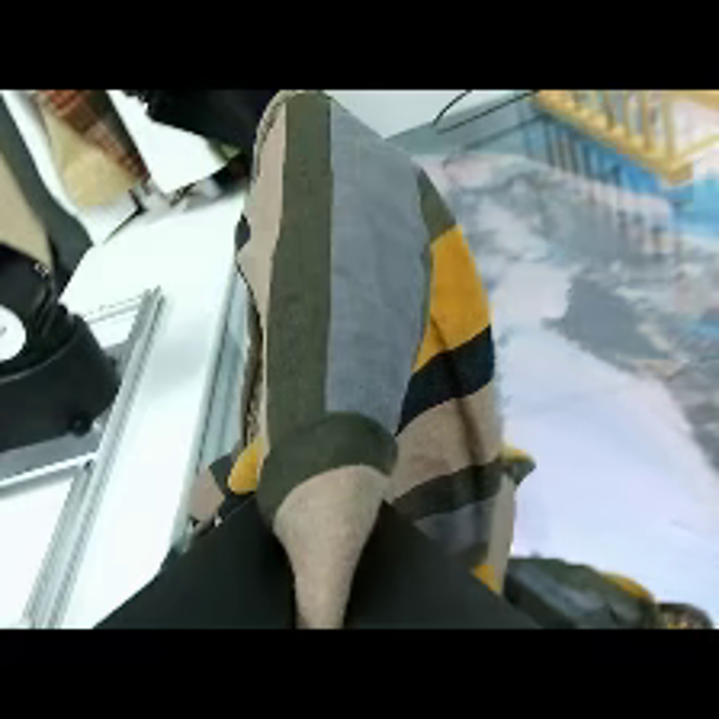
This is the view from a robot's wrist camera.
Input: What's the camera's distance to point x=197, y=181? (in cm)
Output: 101.6 cm
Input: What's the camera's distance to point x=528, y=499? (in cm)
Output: 44.3 cm
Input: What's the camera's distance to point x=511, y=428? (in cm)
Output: 49.1 cm
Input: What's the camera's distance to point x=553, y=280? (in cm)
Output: 60.2 cm
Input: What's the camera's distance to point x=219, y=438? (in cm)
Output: 60.7 cm
